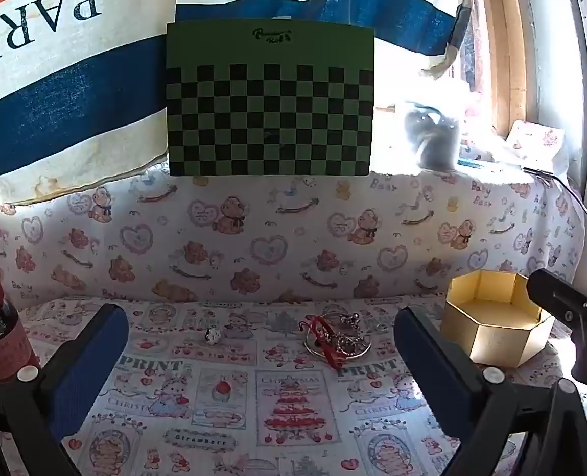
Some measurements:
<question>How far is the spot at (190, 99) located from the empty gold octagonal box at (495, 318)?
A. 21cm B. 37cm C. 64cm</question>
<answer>B. 37cm</answer>
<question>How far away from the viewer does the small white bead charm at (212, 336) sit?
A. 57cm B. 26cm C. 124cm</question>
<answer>B. 26cm</answer>
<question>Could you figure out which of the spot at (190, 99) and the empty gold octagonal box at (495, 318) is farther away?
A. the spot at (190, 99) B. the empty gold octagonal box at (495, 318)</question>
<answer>B. the empty gold octagonal box at (495, 318)</answer>
